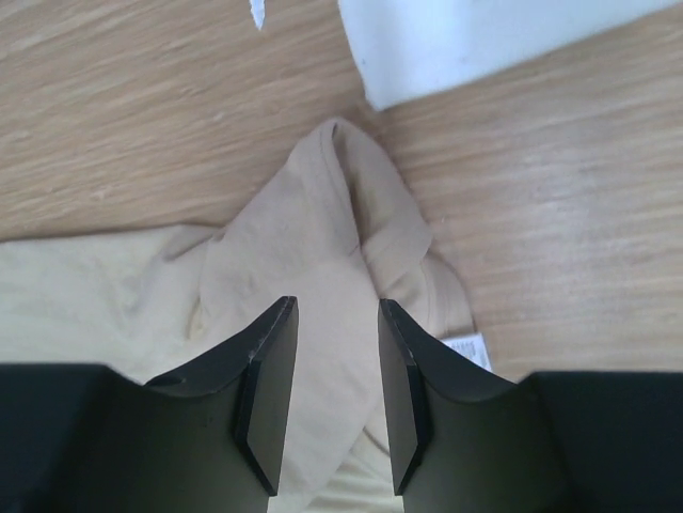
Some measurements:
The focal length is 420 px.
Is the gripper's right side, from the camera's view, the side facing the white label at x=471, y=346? yes
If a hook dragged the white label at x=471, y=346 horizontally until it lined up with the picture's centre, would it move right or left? left
